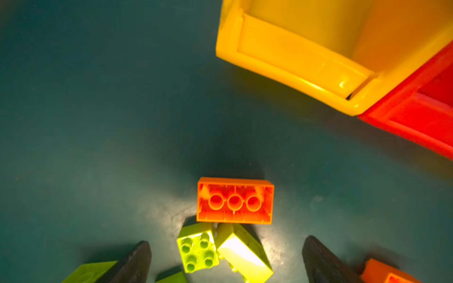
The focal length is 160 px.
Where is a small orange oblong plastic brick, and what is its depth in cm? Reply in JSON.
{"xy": [233, 201], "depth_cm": 13.7}
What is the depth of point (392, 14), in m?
0.114
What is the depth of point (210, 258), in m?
0.139
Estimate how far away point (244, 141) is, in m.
0.152
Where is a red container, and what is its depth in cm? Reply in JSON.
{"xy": [400, 109], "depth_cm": 10.7}
